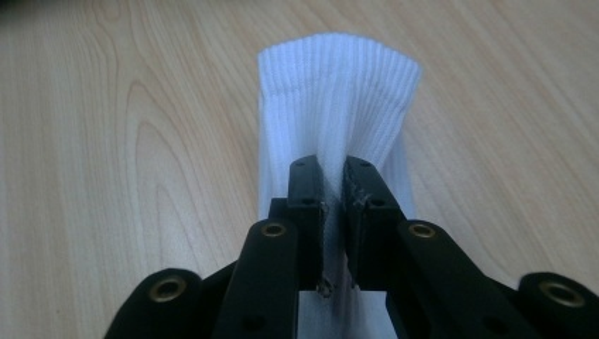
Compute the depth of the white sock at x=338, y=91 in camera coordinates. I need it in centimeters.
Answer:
About 12.4 centimeters
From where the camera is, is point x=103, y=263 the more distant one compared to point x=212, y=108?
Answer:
No
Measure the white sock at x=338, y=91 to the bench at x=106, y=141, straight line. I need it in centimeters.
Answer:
About 12.3 centimeters
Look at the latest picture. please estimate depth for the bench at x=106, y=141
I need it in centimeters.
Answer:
About 16.0 centimeters
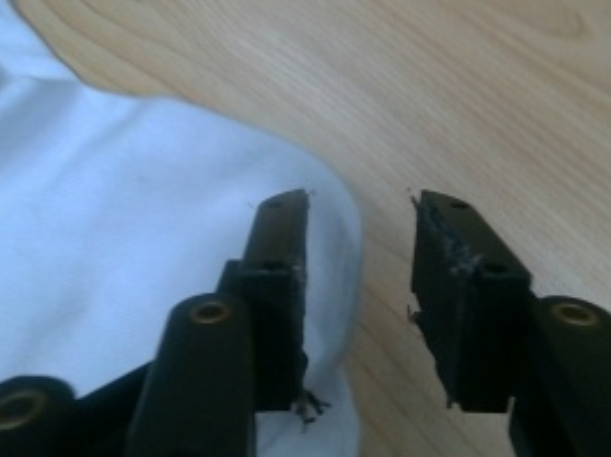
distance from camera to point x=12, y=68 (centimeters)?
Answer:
About 14.8 centimeters
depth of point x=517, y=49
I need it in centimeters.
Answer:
About 15.7 centimeters
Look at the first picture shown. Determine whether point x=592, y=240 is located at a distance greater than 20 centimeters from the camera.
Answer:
No
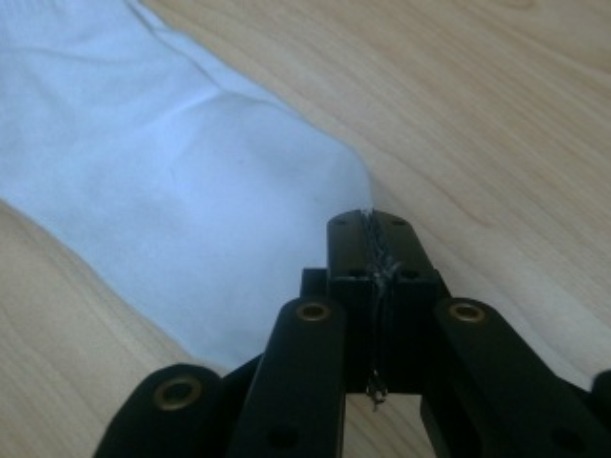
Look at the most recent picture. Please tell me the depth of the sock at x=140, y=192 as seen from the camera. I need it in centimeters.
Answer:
About 15.4 centimeters
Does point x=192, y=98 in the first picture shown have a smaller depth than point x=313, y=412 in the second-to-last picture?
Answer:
No
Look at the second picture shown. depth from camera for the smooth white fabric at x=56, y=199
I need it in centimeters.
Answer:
About 13.8 centimeters
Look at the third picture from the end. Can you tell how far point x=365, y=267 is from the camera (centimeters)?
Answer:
About 7.8 centimeters
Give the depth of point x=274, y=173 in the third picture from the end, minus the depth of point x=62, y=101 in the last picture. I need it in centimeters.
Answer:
-2.8 centimeters
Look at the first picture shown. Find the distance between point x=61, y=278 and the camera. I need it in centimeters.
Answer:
About 13.5 centimeters
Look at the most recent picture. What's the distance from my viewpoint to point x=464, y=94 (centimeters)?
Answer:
About 16.5 centimeters
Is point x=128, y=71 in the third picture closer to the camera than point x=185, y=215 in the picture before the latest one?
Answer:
No
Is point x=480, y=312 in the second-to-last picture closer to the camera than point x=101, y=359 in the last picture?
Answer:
Yes
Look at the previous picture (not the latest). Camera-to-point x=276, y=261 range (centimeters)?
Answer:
About 7.8 centimeters
